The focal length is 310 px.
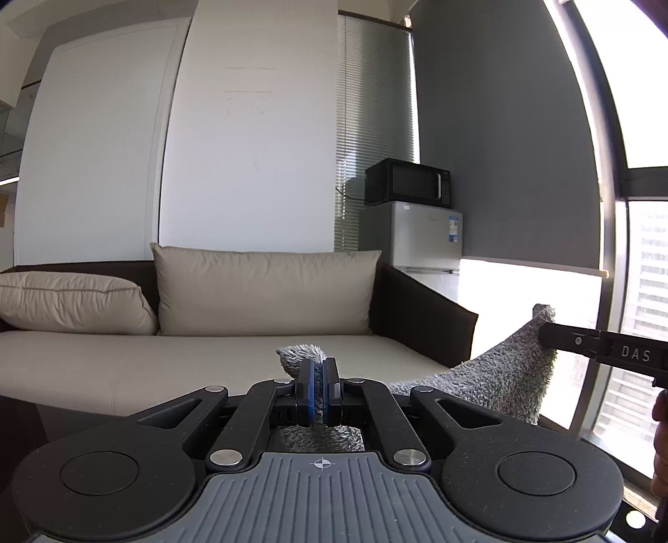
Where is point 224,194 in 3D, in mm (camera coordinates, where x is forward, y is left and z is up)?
(1525, 502, 505)

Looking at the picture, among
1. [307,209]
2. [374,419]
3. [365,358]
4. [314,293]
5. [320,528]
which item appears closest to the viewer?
[320,528]

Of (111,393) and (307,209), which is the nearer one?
(111,393)

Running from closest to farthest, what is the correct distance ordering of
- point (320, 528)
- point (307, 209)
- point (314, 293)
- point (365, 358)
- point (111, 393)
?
point (320, 528)
point (111, 393)
point (365, 358)
point (314, 293)
point (307, 209)

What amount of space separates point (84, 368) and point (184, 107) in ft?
4.60

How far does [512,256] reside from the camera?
1231 mm

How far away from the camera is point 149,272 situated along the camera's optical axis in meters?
1.32

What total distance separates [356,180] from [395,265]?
667 millimetres

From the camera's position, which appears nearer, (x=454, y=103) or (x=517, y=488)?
(x=517, y=488)

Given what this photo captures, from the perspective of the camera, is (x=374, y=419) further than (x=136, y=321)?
No

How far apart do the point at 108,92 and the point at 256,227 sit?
1.30 metres

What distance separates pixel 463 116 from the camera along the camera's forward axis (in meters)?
1.43

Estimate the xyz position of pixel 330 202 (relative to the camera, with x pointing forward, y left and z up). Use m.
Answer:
(1.617, -0.054, 0.469)

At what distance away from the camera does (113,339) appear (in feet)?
3.41

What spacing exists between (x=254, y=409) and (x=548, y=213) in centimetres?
138.4

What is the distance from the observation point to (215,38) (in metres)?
1.31

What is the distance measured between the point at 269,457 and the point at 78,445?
0.161ft

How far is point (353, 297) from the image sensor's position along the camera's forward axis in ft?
4.59

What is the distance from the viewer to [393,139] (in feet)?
6.15

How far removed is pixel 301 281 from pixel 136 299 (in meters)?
0.73

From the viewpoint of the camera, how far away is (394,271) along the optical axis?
4.474 ft

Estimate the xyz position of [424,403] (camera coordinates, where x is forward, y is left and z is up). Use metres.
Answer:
(0.085, -0.031, -0.034)

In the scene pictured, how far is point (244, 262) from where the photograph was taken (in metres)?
1.31
